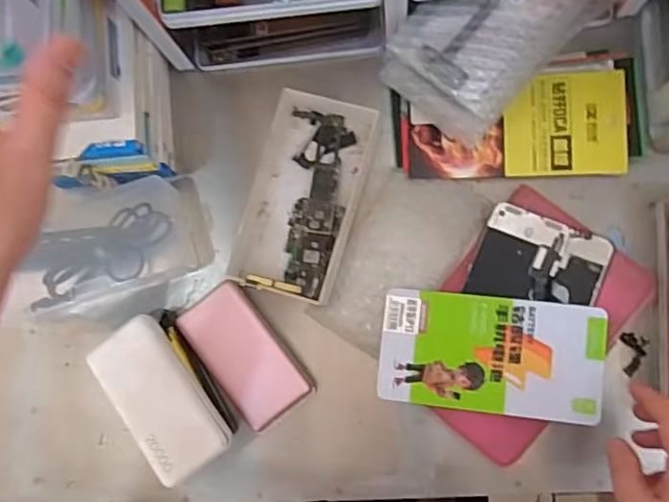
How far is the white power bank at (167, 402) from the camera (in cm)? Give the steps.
Opposite edges: (114, 332), (202, 468)
Actual span ≈ 13.7 cm
Span in the image = √((202 − 114)² + (468 − 332)²) = 162 px
Focal length ≈ 600 px
Distance = focal length × actual span / span in the image = 600 × 13.7 / 162 = 50.7 cm
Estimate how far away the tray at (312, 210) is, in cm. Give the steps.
Opposite edges: (332, 98), (272, 292)
Actual span ≈ 18.5 cm
Span in the image = √((332 − 272)² + (292 − 98)²) = 203 px
Distance = focal length × actual span / span in the image = 600 × 18.5 / 203 = 54.7 cm
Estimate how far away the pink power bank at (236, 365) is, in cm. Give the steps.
Opposite edges: (201, 300), (286, 412)
Actual span ≈ 12.9 cm
Span in the image = √((286 − 201)² + (412 − 300)²) = 141 px
Distance = focal length × actual span / span in the image = 600 × 12.9 / 141 = 54.9 cm
